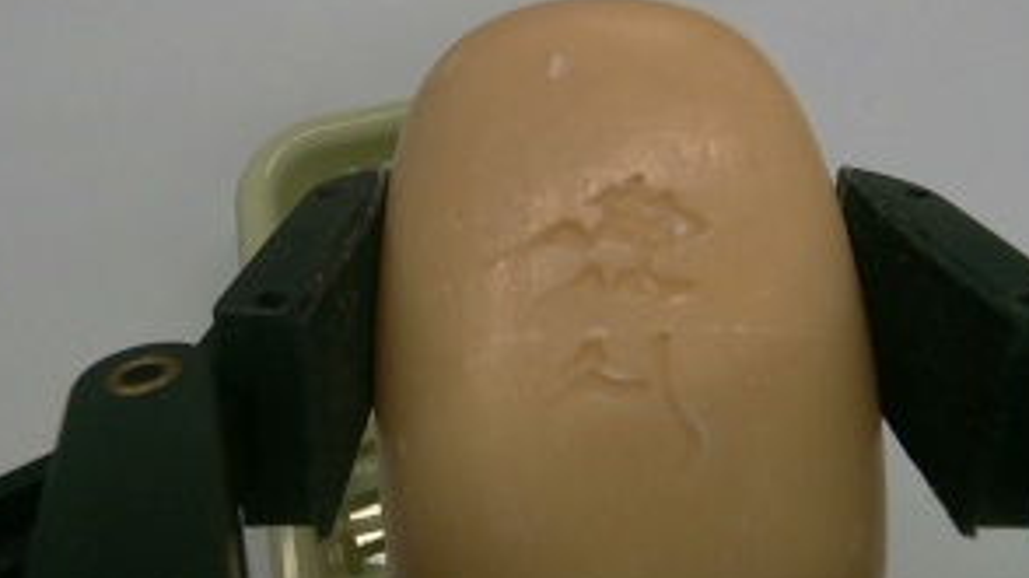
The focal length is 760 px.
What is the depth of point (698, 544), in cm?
6.7
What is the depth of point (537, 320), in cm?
7.4
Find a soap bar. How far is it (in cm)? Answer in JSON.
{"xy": [631, 429], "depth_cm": 7.0}
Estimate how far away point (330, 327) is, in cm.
7.3
